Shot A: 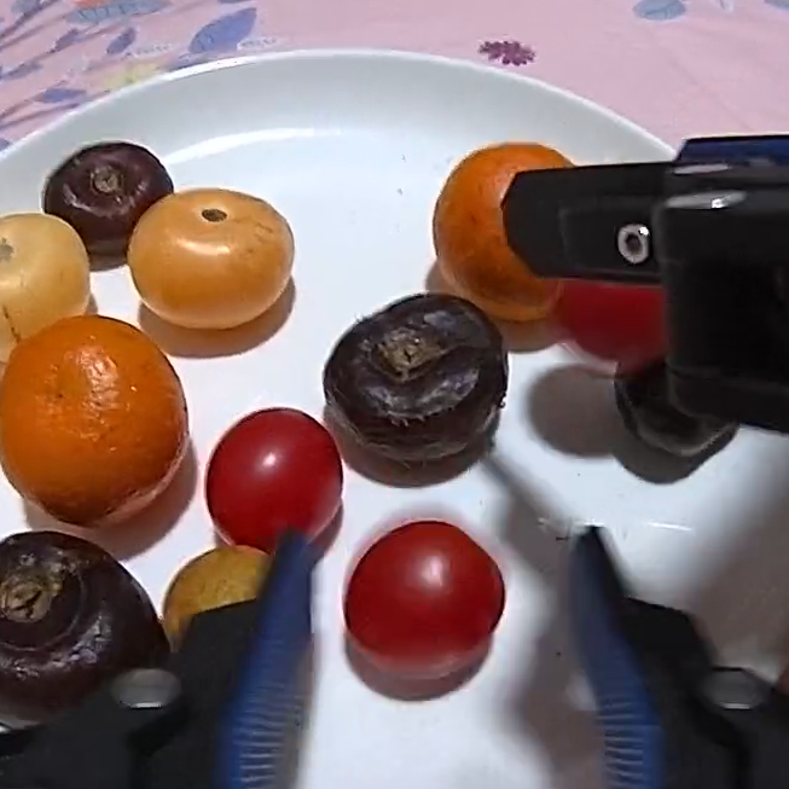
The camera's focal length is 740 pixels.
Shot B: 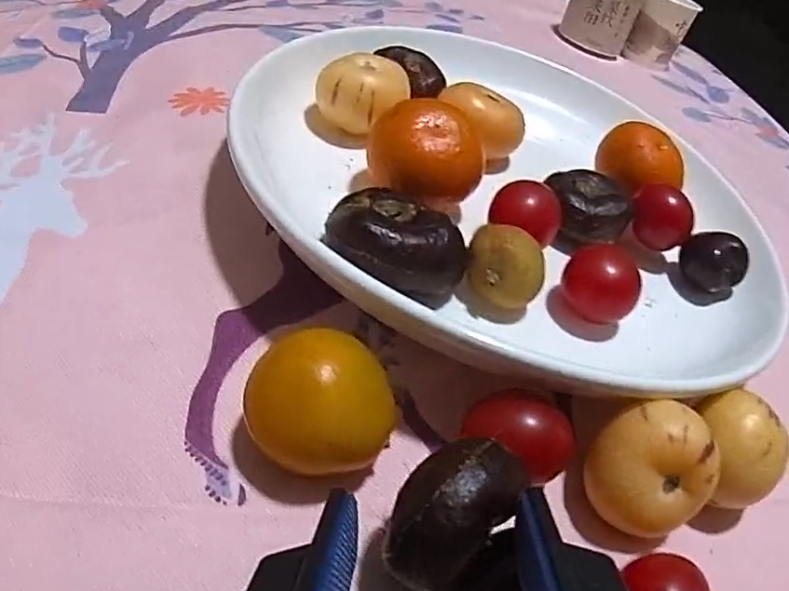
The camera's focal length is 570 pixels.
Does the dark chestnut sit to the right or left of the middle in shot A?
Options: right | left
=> left
